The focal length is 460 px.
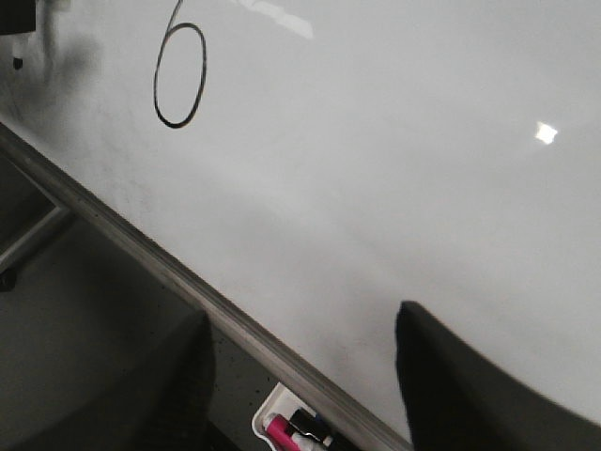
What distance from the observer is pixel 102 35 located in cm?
27.2

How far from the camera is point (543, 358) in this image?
17.8 centimetres

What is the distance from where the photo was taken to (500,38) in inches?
6.37

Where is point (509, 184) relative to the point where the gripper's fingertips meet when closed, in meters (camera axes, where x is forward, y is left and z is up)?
(0.053, -0.075, 0.043)

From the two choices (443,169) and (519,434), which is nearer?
(519,434)

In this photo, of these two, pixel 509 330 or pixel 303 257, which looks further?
pixel 303 257

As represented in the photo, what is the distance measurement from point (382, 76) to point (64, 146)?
0.771 ft

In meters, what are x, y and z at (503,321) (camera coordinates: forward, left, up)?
(0.183, -0.079, -0.042)

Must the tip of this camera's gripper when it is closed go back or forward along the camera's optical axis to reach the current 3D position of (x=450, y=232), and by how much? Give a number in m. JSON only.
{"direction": "forward", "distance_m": 0.069}

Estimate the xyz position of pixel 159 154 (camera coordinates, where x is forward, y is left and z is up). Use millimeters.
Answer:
(269, 85, 36)

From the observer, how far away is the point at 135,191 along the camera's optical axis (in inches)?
11.33

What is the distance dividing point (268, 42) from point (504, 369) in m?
0.174

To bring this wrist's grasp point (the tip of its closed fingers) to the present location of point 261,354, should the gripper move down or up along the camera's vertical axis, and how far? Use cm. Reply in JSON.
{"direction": "down", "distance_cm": 4.3}

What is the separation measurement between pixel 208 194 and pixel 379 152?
0.344 feet

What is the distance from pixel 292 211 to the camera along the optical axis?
0.227 meters

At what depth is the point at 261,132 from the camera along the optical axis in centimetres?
22.6

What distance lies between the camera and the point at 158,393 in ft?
0.251

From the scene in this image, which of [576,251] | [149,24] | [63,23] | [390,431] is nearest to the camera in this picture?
[576,251]

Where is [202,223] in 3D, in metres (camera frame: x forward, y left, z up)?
(0.262, 0.058, -0.004)

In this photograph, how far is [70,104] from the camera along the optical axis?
0.304 metres

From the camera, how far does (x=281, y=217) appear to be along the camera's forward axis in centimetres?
23.1

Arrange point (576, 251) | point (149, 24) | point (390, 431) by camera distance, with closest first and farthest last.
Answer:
point (576, 251) → point (390, 431) → point (149, 24)

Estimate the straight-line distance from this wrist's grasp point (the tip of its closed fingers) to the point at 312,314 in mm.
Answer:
118

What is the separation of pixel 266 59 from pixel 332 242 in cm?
9.1

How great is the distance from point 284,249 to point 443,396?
154 millimetres

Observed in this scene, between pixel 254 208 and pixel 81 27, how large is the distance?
16.1 centimetres

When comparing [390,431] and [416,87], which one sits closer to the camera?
[416,87]
